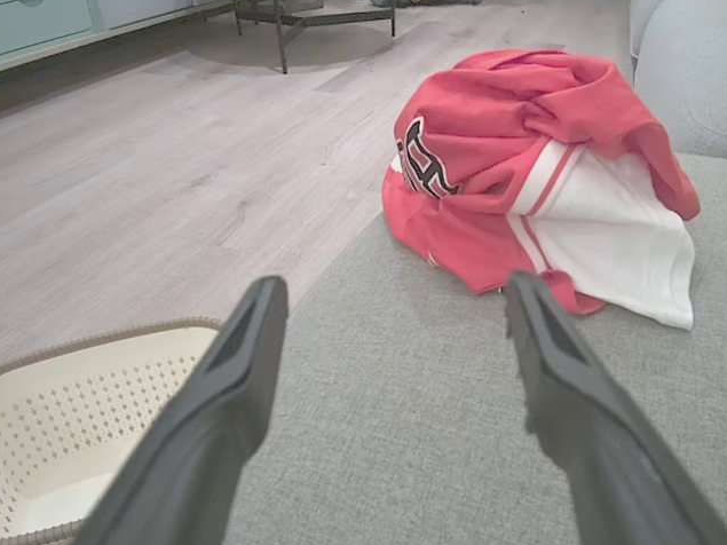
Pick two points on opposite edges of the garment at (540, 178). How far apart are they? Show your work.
Real size ≈ 18.7 cm
Edges: (393, 160), (699, 199)
Apparent size = √((699 - 393)² + (199 - 160)²) = 308 px
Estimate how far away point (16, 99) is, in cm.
187.5
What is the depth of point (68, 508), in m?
0.62
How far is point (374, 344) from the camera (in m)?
0.31
